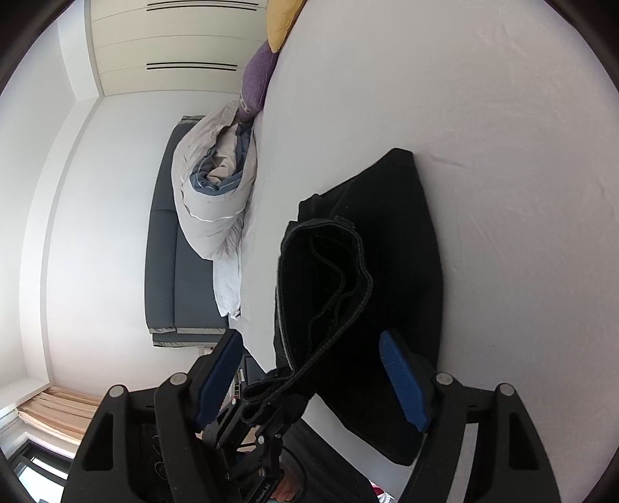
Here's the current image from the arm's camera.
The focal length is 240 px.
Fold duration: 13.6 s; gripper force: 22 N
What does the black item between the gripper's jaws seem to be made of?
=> Fabric
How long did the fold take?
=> 13.6 s
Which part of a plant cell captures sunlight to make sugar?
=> The chloroplast
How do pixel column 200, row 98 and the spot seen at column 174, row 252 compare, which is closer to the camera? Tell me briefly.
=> That's the spot seen at column 174, row 252.
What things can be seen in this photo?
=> Black cloth item, gripper, bed, bundled bedding, cushions, headboard, drawers
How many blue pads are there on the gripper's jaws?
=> There are two blue pads.
